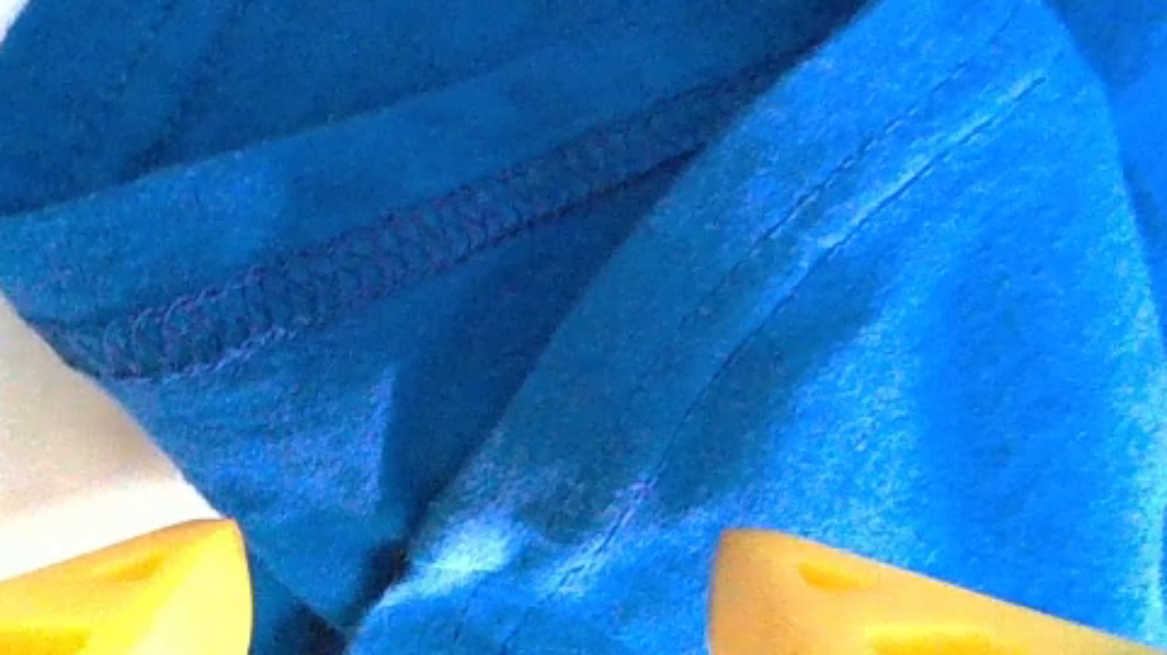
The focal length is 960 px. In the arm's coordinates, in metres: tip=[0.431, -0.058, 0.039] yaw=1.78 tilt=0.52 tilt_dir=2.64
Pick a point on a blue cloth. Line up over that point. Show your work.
Blue cloth: pixel (602, 103)
Spot straight below the gripper: (456, 547)
Error right in the picture ~ 0.016 m
Error up in the picture ~ 0.047 m
Picture right, in the arm's axes = (cos(yaw), sin(yaw)) = (cos(1.78), sin(1.78)) = (-0.208, 0.978)
Picture up, in the arm's axes = (-sin(yaw), cos(yaw)) = (-0.978, -0.208)
Move = error right * picture right + error up * picture up = 0.016 * (-0.208, 0.978) + 0.047 * (-0.978, -0.208) = (-0.049, 0.006) m
Target = tip + move = (0.431, -0.058) + (-0.049, 0.006) = (0.382, -0.052) m
Length of the move = sqrt((-0.049)**2 + 0.006**2) = 0.049 m
Lined up before the move (within 0.02 m)? 0.049 >= 0.02, so no
